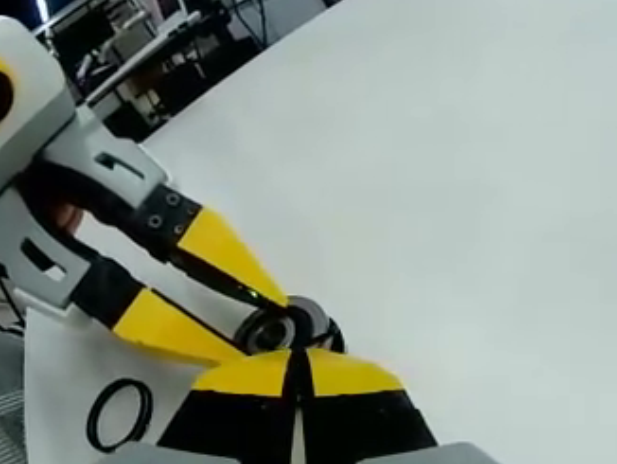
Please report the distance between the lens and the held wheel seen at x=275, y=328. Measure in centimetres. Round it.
It's 15 centimetres away.
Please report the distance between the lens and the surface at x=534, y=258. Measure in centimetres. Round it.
It's 13 centimetres away.
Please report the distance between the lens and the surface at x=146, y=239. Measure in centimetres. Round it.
It's 15 centimetres away.
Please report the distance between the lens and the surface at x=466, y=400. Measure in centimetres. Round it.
It's 11 centimetres away.
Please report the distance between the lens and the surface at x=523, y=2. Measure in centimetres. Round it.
It's 30 centimetres away.
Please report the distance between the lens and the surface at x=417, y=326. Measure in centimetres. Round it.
It's 14 centimetres away.
